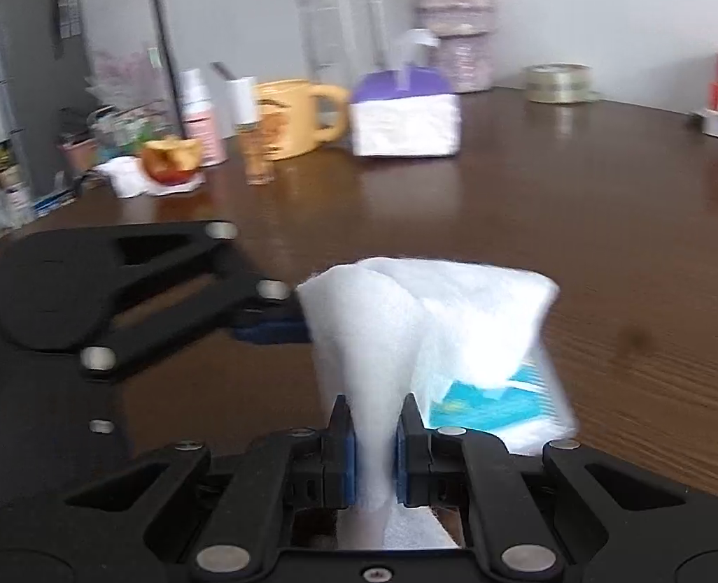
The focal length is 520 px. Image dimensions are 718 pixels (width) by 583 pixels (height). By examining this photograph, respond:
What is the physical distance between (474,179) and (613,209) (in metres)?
0.121

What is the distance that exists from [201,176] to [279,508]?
1.706 feet

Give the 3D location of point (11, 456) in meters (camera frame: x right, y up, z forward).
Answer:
(-0.088, -0.042, 0.106)

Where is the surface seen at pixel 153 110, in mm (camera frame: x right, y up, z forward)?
(-700, 610, 1608)

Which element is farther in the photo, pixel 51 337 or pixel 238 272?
pixel 238 272

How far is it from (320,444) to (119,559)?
52 millimetres

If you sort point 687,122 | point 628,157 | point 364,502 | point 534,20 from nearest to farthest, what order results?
point 364,502 < point 628,157 < point 687,122 < point 534,20

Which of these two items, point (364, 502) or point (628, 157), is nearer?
point (364, 502)

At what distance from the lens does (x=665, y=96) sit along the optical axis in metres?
0.566

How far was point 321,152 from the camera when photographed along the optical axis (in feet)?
1.760

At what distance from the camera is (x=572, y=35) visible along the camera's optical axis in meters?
0.625

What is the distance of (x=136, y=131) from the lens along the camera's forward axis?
1572 mm

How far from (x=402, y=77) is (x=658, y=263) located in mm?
284

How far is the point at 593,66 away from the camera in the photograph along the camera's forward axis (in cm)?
62.5

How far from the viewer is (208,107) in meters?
0.526

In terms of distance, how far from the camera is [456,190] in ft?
1.310

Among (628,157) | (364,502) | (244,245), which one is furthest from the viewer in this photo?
(628,157)

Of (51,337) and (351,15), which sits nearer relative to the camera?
(51,337)

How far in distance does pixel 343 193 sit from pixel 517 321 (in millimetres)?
297

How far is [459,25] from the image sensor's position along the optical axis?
653 mm

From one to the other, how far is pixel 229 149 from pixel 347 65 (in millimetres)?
173

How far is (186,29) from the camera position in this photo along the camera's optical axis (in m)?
1.326

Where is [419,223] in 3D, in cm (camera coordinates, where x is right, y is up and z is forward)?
(4.1, 4.7, 35.5)
